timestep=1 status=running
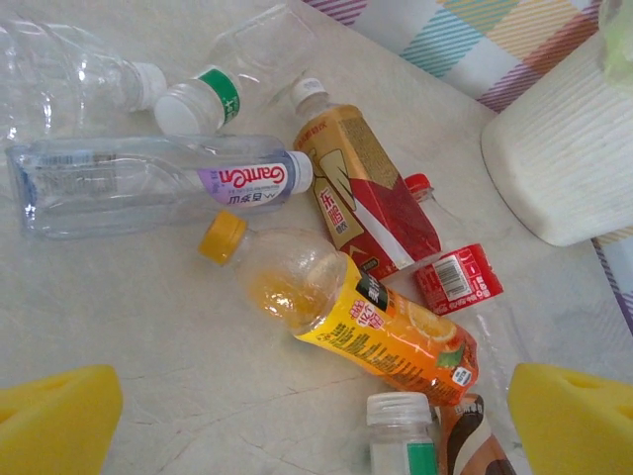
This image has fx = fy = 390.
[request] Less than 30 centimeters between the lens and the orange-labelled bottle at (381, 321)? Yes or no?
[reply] yes
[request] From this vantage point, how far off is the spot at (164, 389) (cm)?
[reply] 21.2 centimeters
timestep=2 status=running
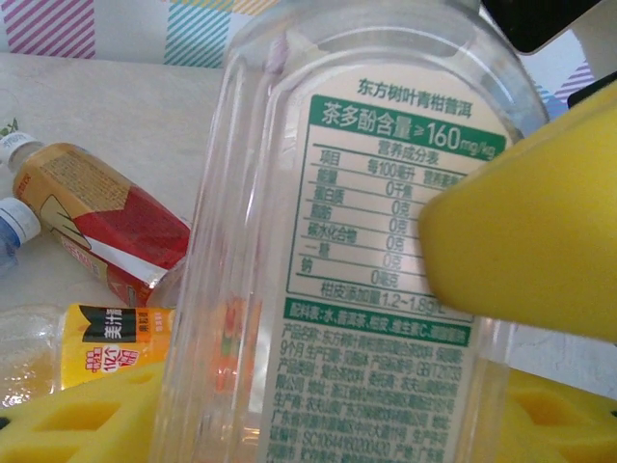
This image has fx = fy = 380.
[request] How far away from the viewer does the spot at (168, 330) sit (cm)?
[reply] 22.5 centimeters
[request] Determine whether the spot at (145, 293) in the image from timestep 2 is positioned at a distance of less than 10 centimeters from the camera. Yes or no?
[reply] no
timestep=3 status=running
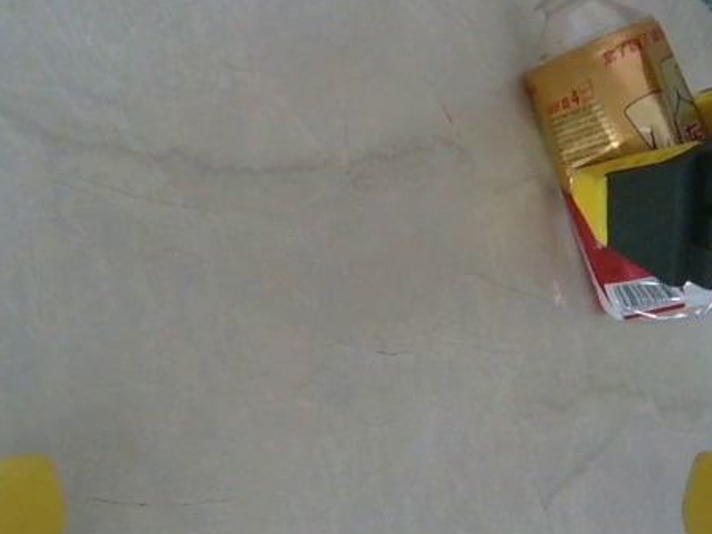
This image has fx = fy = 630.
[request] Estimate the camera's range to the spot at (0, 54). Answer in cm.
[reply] 17.6 centimeters
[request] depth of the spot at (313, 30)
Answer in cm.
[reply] 24.4 centimeters
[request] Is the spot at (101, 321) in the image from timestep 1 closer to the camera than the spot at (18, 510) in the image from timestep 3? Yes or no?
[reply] no
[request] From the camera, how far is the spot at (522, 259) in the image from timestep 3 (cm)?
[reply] 29.9 centimeters
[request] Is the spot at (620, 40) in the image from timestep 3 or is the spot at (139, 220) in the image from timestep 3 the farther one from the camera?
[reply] the spot at (620, 40) in the image from timestep 3
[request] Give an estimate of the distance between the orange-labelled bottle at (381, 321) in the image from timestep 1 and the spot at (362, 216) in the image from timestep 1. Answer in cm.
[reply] 7.9 centimeters
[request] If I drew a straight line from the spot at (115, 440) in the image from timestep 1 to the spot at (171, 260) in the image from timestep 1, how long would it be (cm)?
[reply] 10.3 centimeters
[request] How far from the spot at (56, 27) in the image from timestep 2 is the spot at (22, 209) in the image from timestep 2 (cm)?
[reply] 29.5 centimeters
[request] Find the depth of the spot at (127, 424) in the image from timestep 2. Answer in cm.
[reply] 6.0 centimeters
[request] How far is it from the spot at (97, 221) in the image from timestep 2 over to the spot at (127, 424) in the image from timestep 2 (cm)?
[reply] 22.5 centimeters
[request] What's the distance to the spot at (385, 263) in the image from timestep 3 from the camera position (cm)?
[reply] 24.8 centimeters
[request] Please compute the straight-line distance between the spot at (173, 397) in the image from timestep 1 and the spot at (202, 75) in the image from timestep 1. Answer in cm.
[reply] 20.6 centimeters
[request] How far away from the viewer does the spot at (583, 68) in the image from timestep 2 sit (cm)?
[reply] 51.7 centimeters
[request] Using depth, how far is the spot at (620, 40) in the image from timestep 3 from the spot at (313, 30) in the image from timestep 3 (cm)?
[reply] 14.0 centimeters
